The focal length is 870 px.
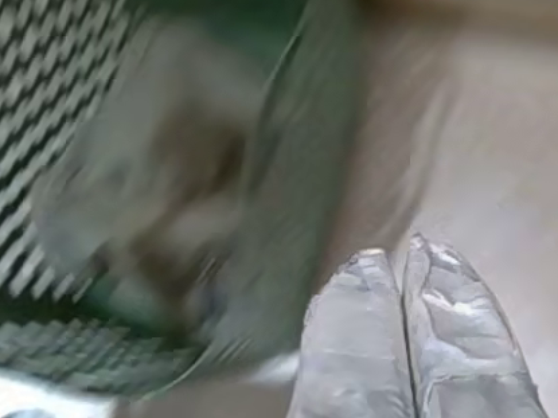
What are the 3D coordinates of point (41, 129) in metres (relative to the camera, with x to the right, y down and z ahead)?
(-0.192, -0.062, 0.725)

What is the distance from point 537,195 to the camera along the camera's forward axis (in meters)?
0.751

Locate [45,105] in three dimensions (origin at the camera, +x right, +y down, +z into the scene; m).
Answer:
(-0.188, -0.082, 0.727)

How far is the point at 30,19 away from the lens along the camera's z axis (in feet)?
2.309

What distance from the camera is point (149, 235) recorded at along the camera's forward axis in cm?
72.7

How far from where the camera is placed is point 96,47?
0.761 meters

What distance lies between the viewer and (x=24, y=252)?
712 mm

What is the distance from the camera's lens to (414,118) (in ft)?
2.666

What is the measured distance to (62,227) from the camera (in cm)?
72.0

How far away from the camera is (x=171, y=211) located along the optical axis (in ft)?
2.432

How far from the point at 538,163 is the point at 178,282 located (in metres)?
0.329

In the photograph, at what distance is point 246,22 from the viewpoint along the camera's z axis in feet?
2.609

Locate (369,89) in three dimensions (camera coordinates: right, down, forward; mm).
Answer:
(87, -112, 837)
